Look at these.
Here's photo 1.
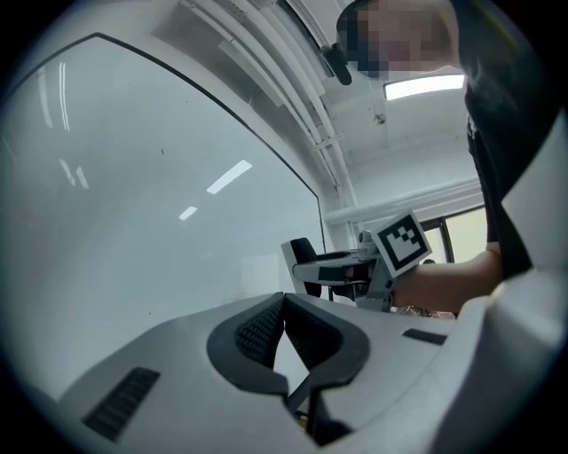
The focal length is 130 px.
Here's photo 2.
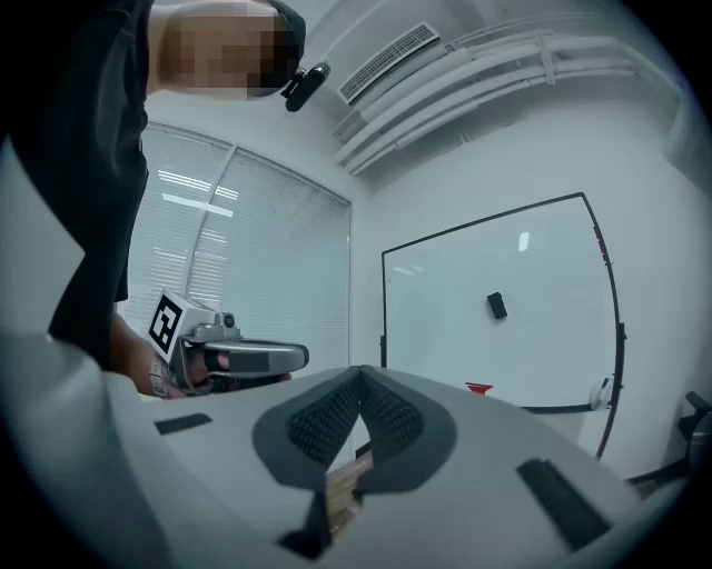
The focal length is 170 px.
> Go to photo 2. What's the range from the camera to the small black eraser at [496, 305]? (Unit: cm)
61.5
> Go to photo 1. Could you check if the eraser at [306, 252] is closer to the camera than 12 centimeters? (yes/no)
no
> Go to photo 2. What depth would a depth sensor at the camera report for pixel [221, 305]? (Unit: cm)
80.1
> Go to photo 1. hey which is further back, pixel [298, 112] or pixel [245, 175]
pixel [298, 112]
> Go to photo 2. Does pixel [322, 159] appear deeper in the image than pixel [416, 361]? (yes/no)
yes
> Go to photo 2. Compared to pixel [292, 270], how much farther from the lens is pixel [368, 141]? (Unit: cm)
29.8
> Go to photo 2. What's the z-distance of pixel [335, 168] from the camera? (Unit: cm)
154.4
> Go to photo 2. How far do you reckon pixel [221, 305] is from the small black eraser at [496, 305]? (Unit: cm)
140.0
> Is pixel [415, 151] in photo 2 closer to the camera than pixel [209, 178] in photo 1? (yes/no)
no
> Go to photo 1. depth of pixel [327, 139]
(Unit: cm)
153.4
